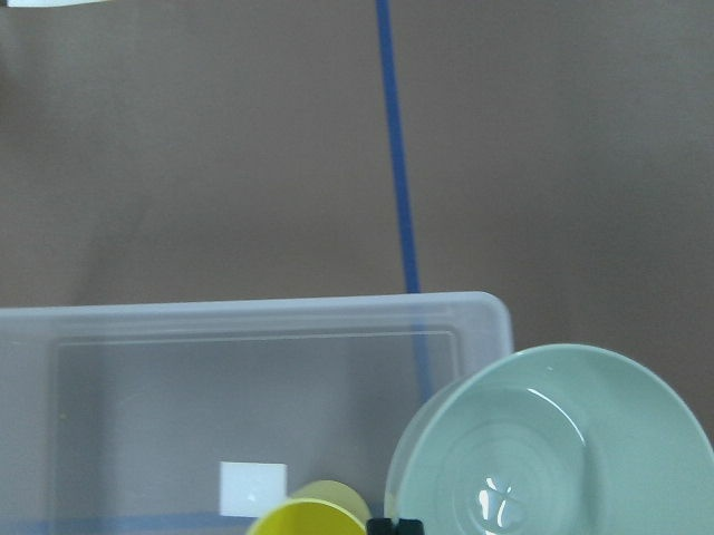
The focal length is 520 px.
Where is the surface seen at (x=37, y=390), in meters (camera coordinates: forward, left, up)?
(0.373, 0.231, -0.087)

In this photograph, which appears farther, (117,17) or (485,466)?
(117,17)

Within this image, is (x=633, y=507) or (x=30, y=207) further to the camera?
(x=30, y=207)

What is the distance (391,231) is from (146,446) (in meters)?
0.230

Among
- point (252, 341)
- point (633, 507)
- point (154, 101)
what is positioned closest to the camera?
point (633, 507)

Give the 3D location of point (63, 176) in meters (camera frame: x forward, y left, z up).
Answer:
(0.397, 0.225, 0.072)

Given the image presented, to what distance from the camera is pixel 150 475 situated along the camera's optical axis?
360 millimetres

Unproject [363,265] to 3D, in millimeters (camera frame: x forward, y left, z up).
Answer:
(373, -4, 3)

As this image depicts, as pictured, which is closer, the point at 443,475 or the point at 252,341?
the point at 443,475

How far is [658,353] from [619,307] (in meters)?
0.040

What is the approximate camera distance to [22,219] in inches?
15.48

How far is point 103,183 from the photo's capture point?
0.394m

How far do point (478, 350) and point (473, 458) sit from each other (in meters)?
0.137

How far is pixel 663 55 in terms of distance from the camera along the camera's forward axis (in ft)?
1.265

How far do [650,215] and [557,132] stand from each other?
89 millimetres

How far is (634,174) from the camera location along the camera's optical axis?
14.69 inches

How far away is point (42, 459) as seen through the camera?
1.198ft

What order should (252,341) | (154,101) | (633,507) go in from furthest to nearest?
1. (154,101)
2. (252,341)
3. (633,507)

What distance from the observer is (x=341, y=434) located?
1.169 feet

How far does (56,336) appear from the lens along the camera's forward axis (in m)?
0.378

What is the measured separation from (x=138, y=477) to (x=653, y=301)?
378mm

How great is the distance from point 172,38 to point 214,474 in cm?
33.2

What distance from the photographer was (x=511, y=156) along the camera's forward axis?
1.247 feet
